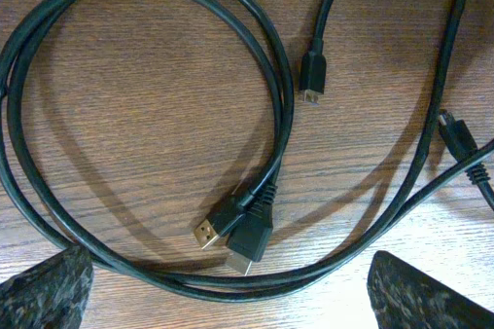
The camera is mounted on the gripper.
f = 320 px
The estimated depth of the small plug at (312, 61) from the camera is 17 cm.
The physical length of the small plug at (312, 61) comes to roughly 3 cm.
